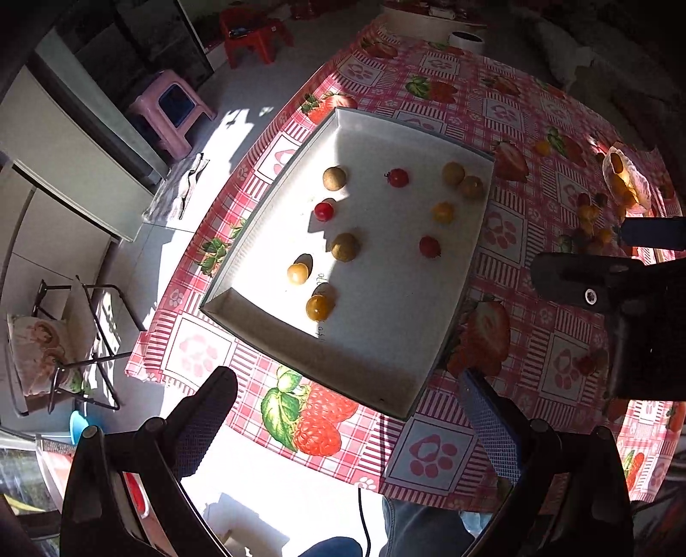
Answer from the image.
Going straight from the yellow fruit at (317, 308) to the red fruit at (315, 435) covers 0.120 metres.
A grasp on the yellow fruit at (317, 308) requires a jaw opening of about 0.023 metres.
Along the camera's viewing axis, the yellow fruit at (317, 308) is 0.229 metres out.
